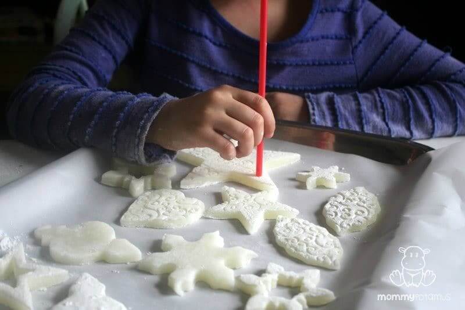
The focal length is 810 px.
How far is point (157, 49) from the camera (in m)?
0.84
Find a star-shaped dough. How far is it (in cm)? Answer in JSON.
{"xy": [231, 168], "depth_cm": 66.4}
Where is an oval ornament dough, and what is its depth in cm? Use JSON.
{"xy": [163, 210], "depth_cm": 60.3}
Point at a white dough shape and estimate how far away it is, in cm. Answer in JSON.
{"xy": [197, 262], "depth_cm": 54.4}
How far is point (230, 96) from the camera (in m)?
0.64
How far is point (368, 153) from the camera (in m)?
0.70
